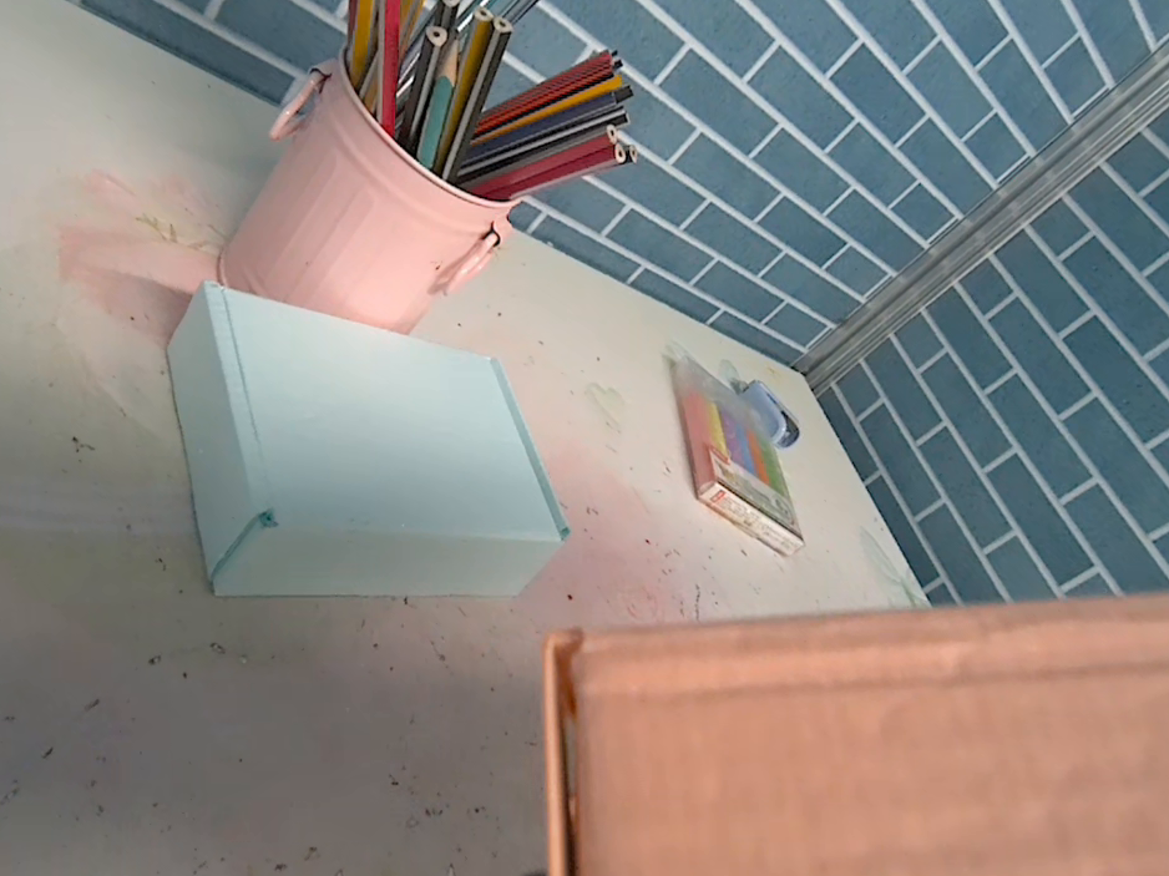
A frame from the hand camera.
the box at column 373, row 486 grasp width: 10.9 cm.
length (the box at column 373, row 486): 15.4 cm.
